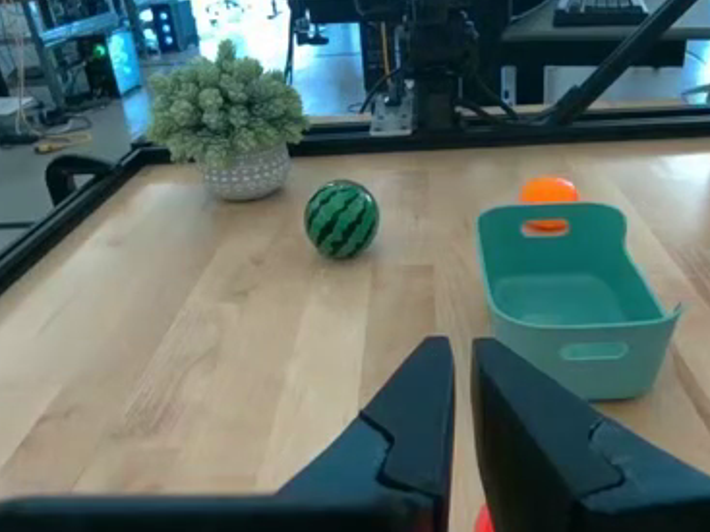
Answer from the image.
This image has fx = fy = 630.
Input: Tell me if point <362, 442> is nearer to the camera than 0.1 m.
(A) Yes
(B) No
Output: (A)
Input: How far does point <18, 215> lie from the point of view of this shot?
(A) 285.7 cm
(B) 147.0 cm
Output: (A)
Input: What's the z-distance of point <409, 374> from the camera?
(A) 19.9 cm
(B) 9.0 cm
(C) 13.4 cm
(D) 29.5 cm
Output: (B)
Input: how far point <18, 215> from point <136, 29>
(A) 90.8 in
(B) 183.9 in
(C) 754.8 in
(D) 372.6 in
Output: (A)
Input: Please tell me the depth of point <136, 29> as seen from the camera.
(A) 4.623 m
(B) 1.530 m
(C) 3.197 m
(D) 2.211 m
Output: (A)
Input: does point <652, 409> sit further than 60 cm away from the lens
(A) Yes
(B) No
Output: (B)
